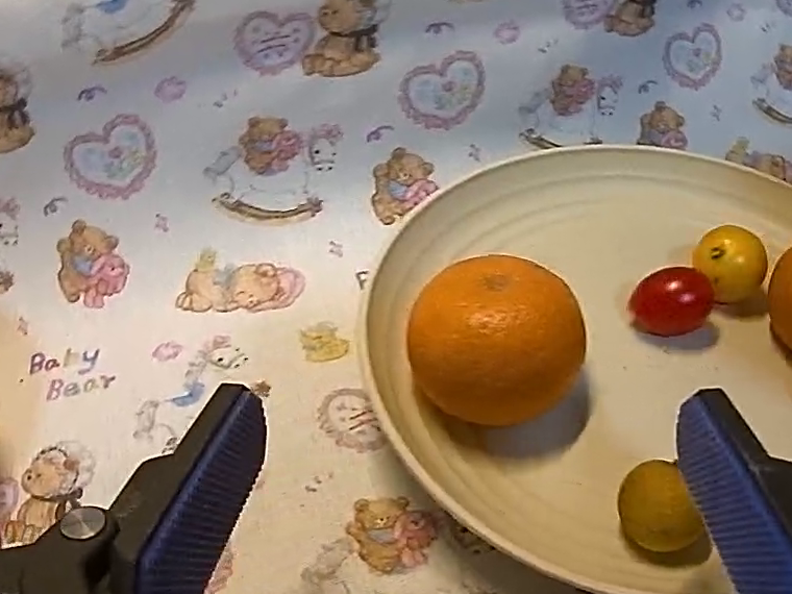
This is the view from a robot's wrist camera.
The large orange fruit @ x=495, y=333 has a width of 4.8 centimetres.
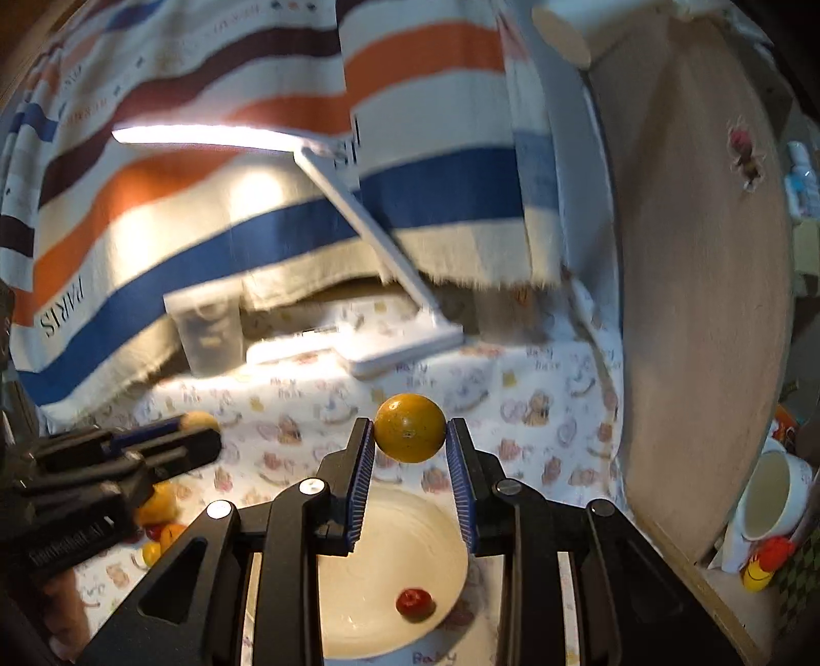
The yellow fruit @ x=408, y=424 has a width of 2.7 centimetres.
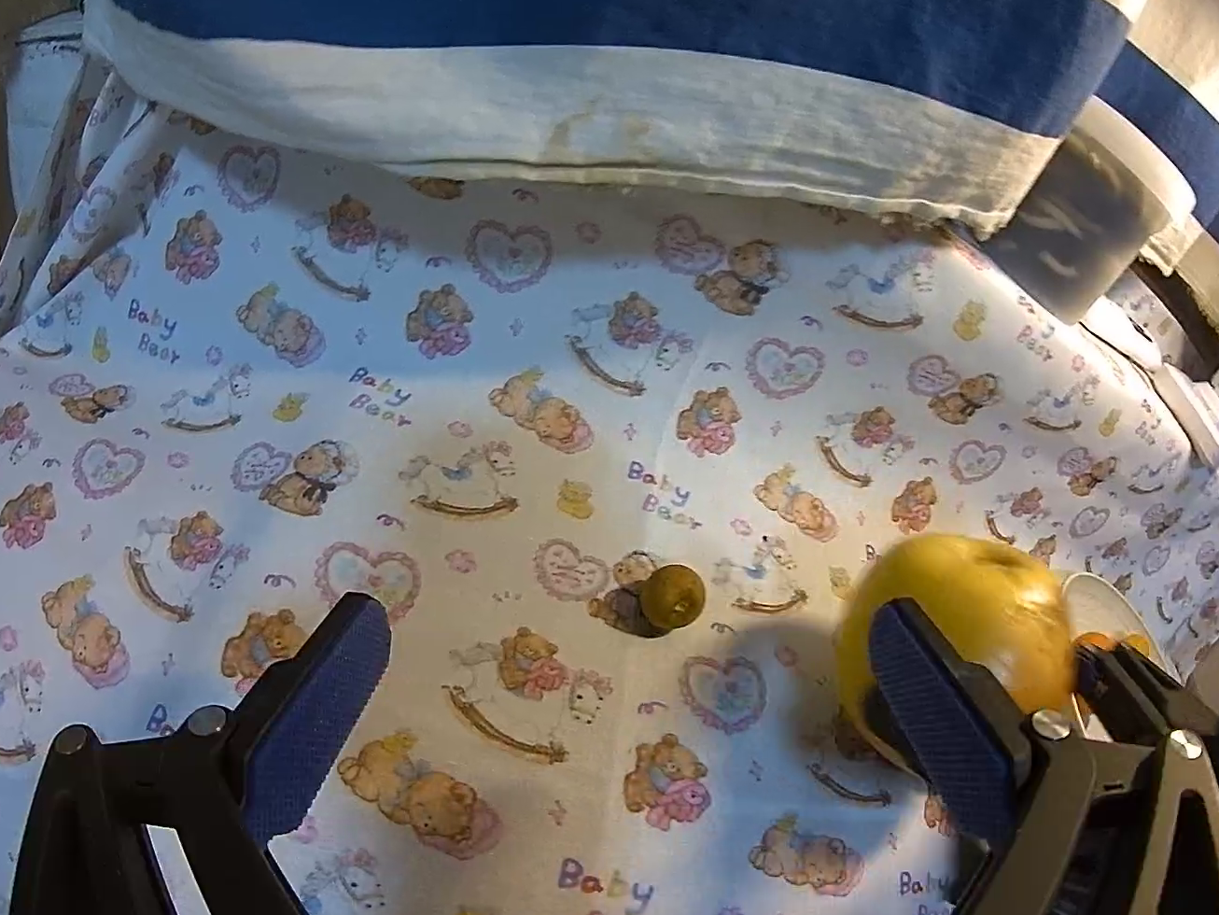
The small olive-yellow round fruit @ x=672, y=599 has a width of 2.4 centimetres.
